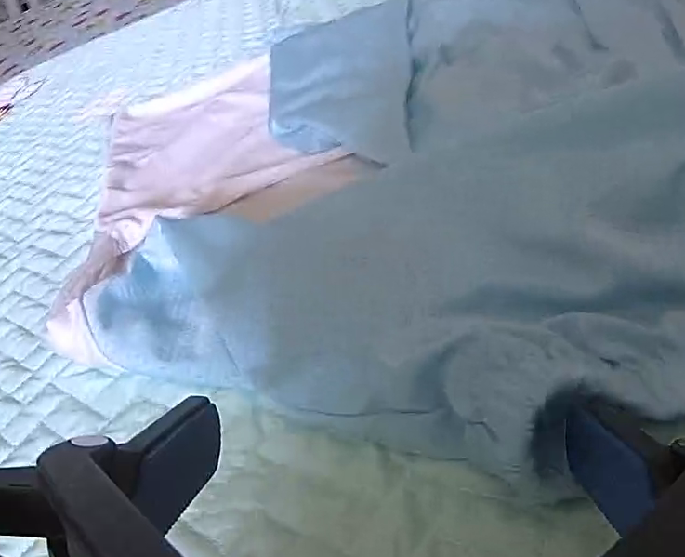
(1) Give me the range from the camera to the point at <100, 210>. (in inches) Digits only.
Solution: 13.5
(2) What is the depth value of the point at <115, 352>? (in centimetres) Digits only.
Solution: 24.7
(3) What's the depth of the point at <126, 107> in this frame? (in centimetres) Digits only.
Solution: 50.6
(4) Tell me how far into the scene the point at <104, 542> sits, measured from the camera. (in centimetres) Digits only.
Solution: 7.3
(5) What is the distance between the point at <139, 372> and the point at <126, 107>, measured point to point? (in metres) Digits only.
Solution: 0.324
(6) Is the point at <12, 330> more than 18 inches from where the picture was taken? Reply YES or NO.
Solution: NO
